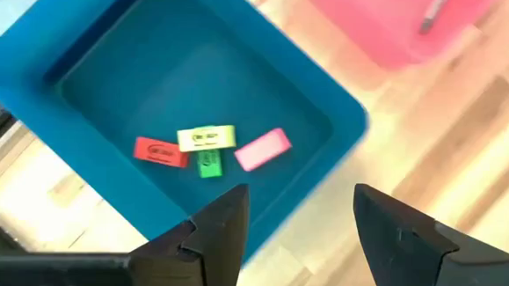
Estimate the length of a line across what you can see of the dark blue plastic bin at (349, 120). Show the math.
Physical span ≈ 18.8 cm
Edge pixels: (90, 185), (253, 8)
Apparent span = sqrt((253 - 90)^2 + (185 - 8)^2) = 241 px
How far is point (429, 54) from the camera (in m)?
0.288
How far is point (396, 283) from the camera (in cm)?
7.7
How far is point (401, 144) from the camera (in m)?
0.287
